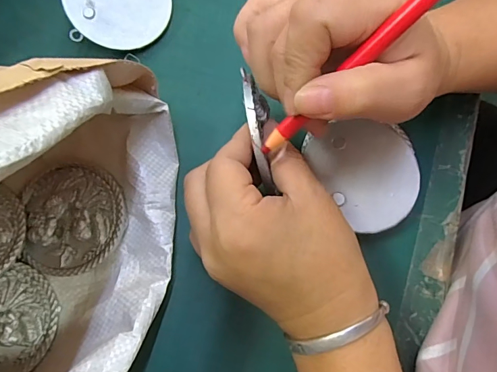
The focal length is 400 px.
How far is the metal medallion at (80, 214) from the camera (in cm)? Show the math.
Opposite edges: (73, 165), (73, 275)
Physical span ≈ 7.1 cm
Span in the image = 275 − 165 = 110 px
Distance from the camera = focal length × physical span / span in the image = 400 × 7.1 / 110 = 25.8 cm
